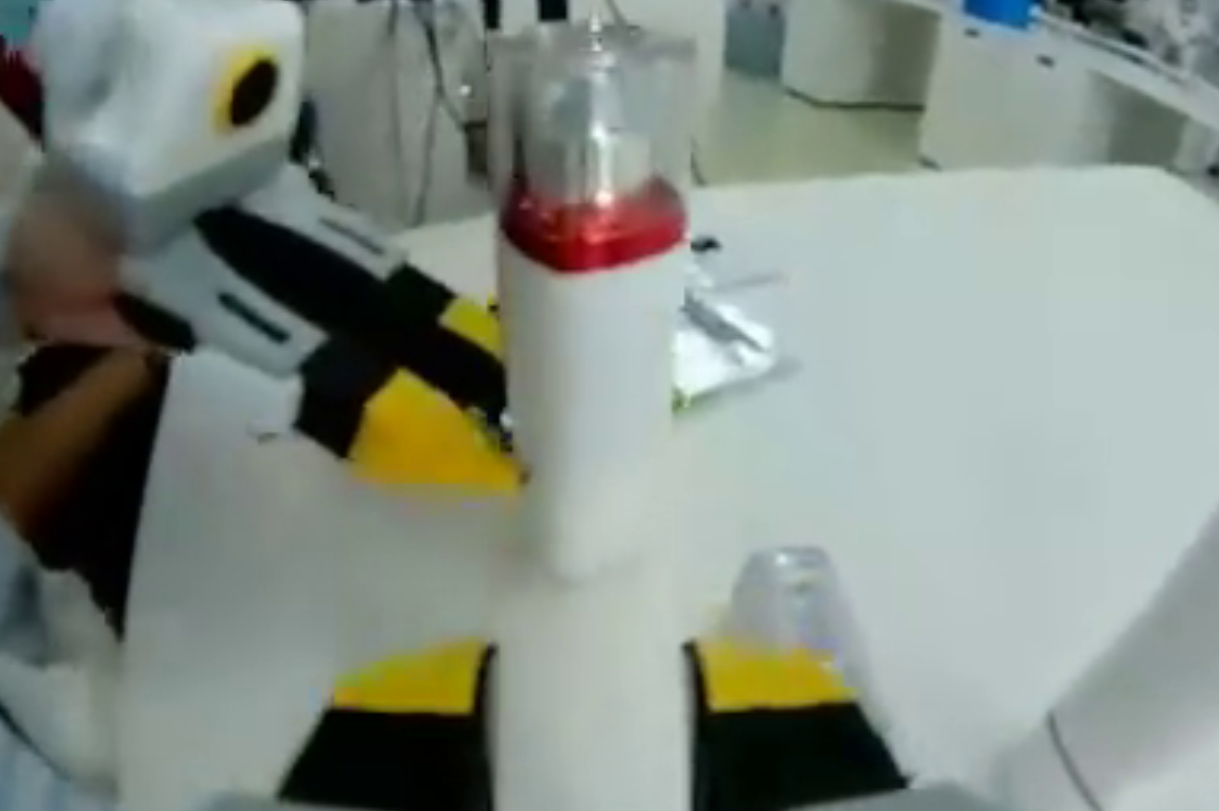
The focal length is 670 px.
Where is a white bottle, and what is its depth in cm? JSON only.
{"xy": [593, 227], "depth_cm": 14.2}
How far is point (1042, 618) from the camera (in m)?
0.193
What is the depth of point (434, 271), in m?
0.385
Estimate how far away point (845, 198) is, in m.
0.495
